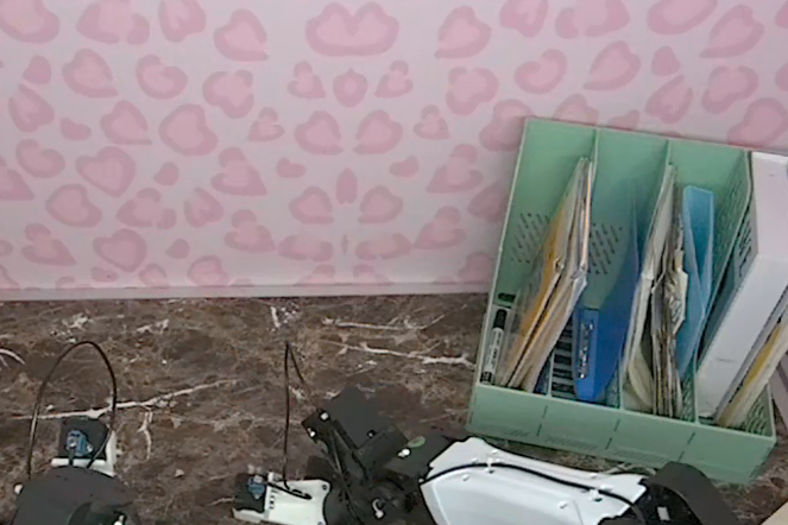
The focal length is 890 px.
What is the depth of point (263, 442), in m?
1.077
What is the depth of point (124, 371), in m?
1.161
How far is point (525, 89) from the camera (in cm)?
104.9
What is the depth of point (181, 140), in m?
1.095
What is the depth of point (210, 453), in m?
1.073
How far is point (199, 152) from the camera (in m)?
1.113
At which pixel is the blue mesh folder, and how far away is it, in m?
(599, 317), 1.199 m
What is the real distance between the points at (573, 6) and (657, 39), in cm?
10.9
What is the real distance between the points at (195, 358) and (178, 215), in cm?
19.2
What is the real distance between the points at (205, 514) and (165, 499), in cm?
5.2
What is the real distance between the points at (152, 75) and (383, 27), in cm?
27.0
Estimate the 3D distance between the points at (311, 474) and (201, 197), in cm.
43.9
